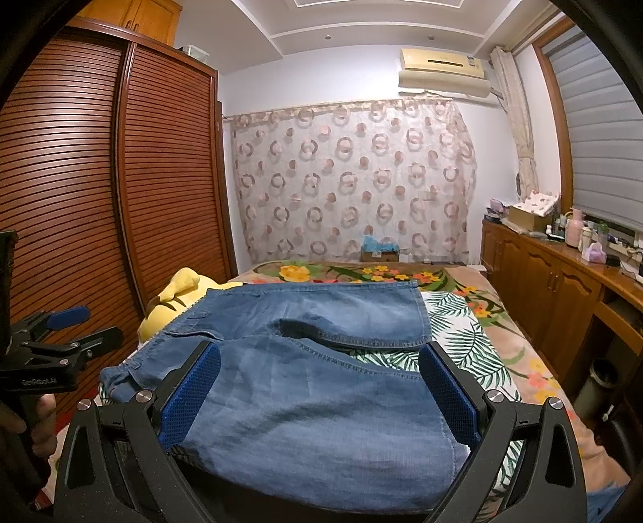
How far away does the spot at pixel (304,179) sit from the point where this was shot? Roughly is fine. The depth is 84 in.
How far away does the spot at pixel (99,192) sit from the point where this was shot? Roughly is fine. The depth is 25 in.
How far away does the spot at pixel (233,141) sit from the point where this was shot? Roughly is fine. The depth is 85 in.
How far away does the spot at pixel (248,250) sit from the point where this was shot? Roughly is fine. The depth is 99 in.
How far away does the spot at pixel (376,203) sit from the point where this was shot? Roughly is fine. The depth is 82 in.
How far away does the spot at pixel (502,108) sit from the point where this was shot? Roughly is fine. The depth is 56 in.
